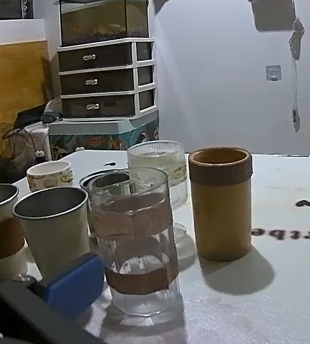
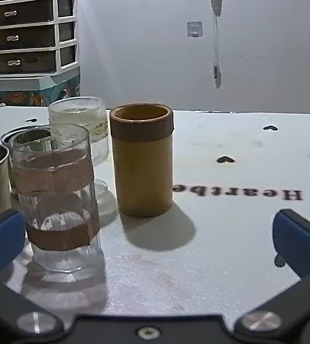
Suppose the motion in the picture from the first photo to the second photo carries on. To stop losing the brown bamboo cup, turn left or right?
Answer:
left
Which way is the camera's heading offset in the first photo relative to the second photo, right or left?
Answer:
left
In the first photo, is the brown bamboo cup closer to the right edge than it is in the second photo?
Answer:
yes
